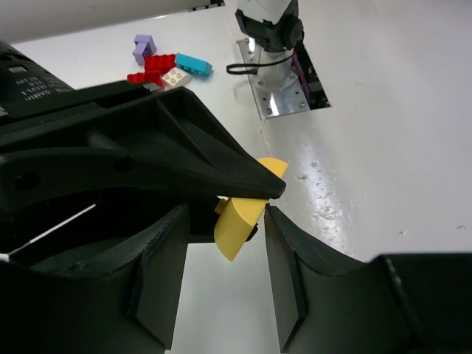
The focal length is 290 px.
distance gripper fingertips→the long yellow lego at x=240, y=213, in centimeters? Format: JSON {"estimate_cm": 1.4}
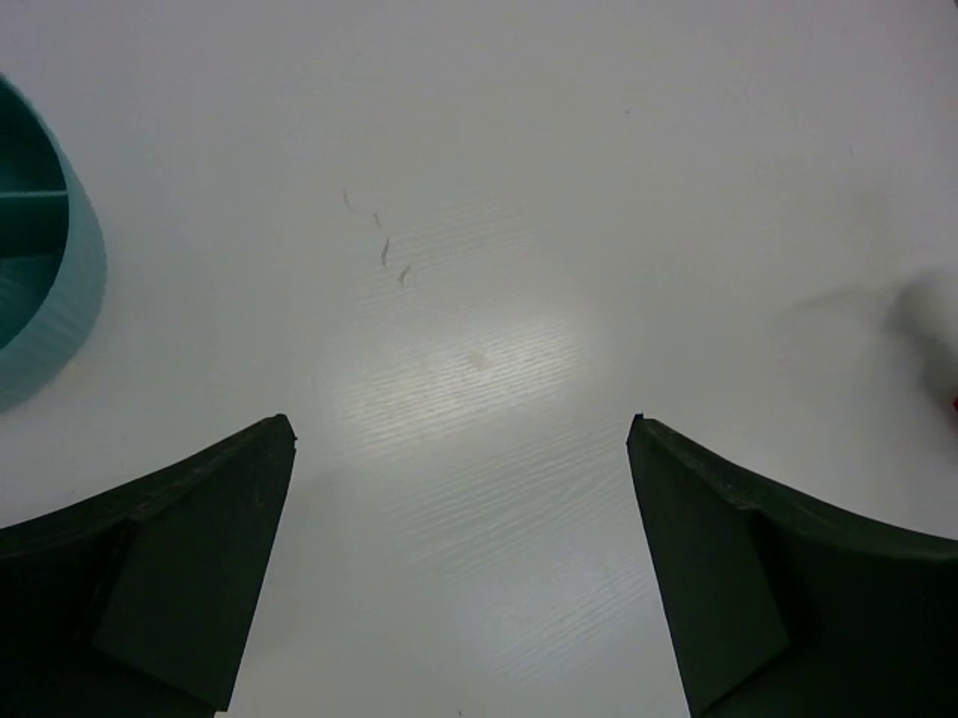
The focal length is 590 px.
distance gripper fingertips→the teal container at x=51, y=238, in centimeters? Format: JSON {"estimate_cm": 21.7}
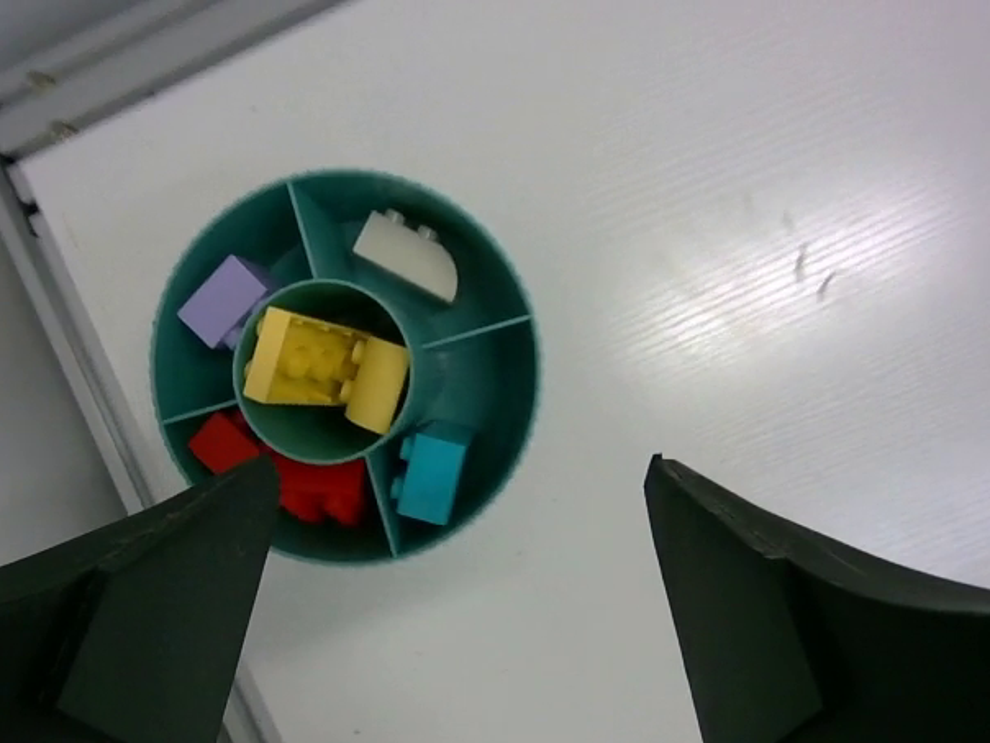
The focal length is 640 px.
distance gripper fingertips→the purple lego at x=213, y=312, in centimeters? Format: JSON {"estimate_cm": 14.6}
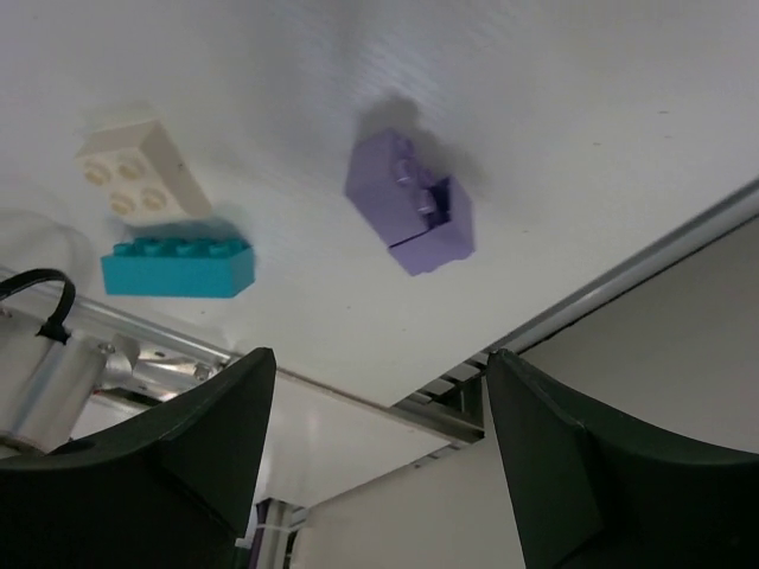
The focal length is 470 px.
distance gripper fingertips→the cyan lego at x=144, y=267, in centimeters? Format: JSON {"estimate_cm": 13.5}
